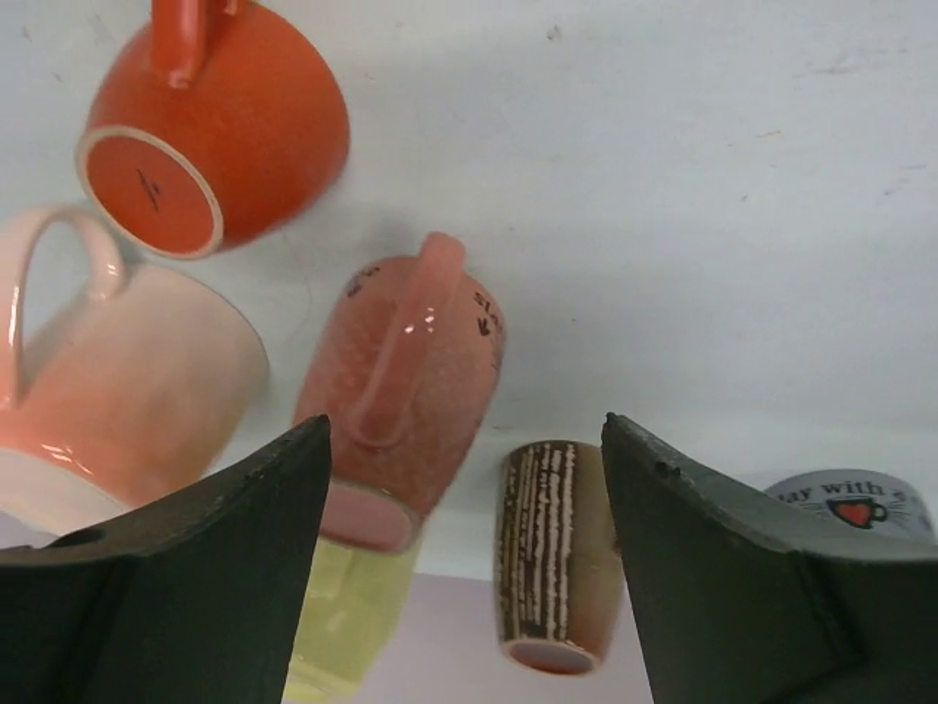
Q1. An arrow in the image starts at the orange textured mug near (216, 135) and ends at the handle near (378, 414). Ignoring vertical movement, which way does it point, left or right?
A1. right

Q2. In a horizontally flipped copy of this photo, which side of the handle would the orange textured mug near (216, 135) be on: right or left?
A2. right

